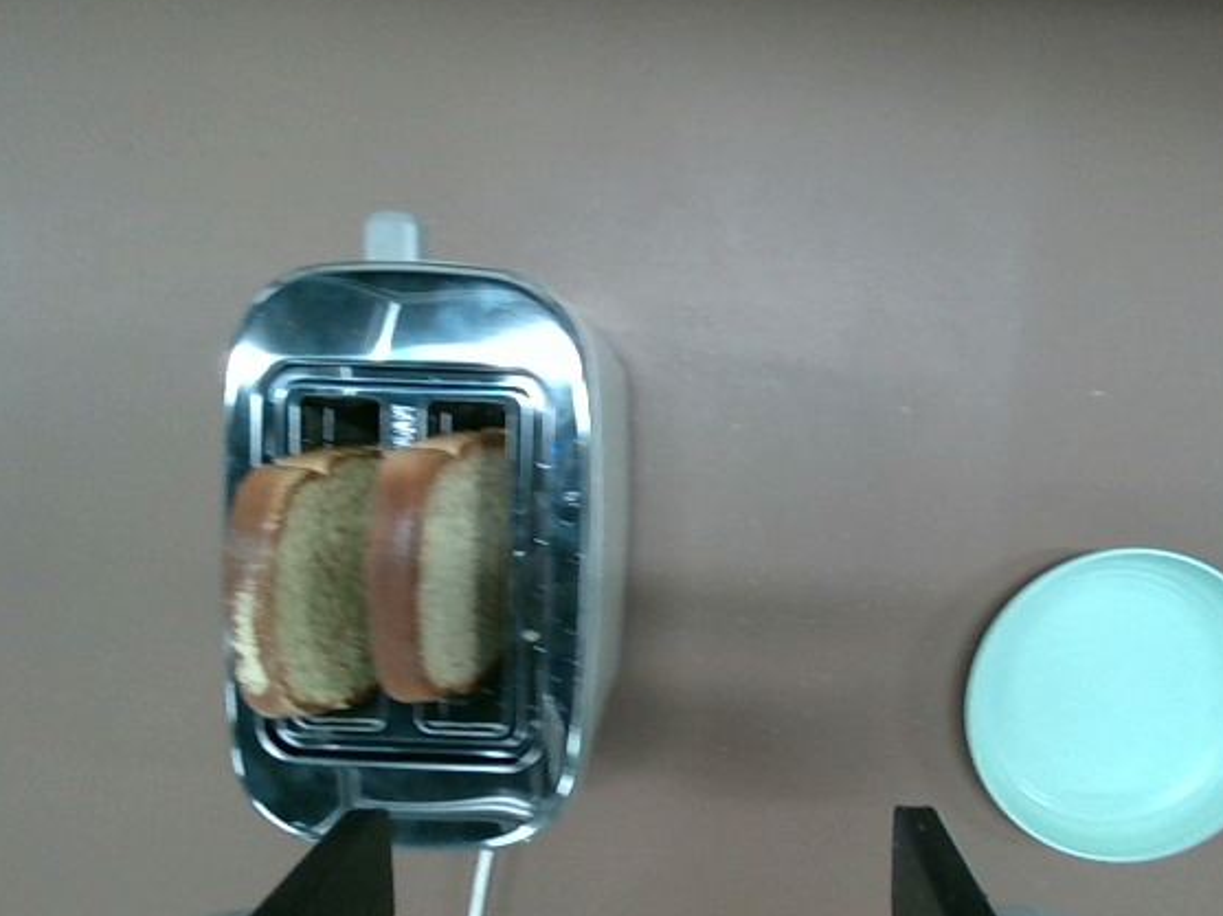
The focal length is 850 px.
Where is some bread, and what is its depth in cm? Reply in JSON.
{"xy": [440, 526], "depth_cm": 32.3}
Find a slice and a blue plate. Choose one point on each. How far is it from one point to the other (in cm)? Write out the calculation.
Slice: pixel (293, 559), depth ≈ 31.9 cm
Blue plate: pixel (1127, 697), depth ≈ 53.8 cm
Gap in the image plane ≈ 43.8 cm
Depth gap = 53.8 - 31.9 = 21.9 cm
Distance = √(gap in the image plane² + depth gap²) = √(43.8² + 21.9²) = 49.0 cm
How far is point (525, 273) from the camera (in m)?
0.520
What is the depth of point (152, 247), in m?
0.517
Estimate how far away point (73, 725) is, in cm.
54.3
